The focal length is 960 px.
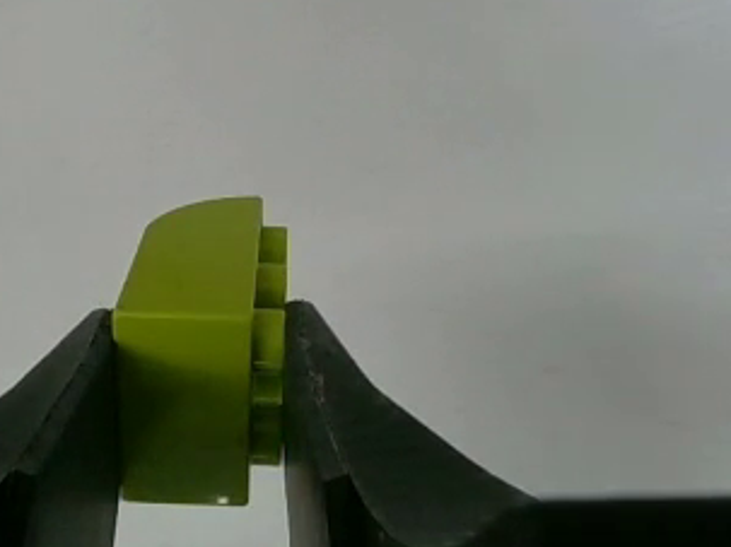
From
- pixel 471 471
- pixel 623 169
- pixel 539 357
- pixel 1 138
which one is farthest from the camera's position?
pixel 1 138

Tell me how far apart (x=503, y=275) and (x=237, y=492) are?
233 mm

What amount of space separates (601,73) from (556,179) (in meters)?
0.039

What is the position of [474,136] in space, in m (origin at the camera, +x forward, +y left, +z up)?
(0.353, -0.039, 0.050)

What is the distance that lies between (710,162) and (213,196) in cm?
19.6

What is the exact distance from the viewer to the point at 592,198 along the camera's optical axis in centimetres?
33.9

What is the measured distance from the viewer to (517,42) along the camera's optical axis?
339mm

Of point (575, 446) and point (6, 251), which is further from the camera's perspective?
point (6, 251)

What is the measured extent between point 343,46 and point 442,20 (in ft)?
0.134

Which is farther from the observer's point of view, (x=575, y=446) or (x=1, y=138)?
(x=1, y=138)

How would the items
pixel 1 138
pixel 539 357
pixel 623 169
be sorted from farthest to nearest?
pixel 1 138 → pixel 539 357 → pixel 623 169

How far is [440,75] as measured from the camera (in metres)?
0.353

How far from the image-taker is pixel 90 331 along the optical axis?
128 mm

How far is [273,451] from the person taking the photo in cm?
13.7

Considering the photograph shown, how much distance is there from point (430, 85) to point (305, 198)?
70mm

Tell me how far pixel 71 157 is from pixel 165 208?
2.32 inches

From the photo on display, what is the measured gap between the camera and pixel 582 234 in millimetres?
343

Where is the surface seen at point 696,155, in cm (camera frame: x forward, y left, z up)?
(32.2, -10.6, 3.9)

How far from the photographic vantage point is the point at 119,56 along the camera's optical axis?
41.4 centimetres

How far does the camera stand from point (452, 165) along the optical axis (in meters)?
0.358

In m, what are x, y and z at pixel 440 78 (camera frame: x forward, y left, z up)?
(0.353, -0.027, 0.072)

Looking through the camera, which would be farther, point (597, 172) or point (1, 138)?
point (1, 138)

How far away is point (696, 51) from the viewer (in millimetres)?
316
